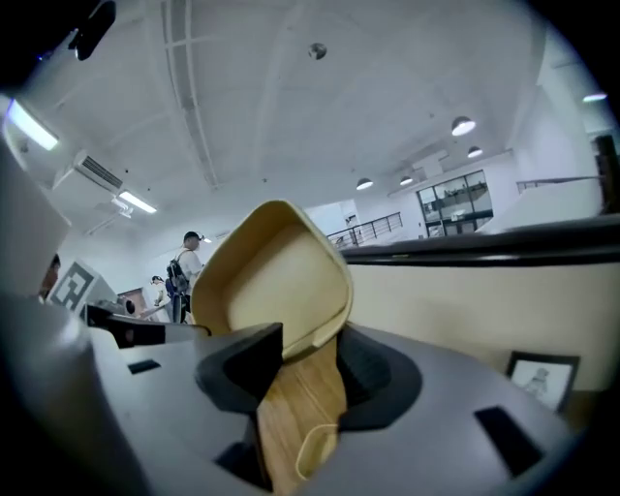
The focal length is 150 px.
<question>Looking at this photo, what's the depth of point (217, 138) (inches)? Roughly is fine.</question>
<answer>79 in</answer>
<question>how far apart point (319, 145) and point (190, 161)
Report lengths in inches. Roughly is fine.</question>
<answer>115 in</answer>
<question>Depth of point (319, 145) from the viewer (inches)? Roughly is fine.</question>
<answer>125 in</answer>
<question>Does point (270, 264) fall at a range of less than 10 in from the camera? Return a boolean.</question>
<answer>True</answer>
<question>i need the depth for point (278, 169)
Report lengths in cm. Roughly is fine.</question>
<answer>366 cm</answer>
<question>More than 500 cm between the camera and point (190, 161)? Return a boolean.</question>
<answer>False</answer>
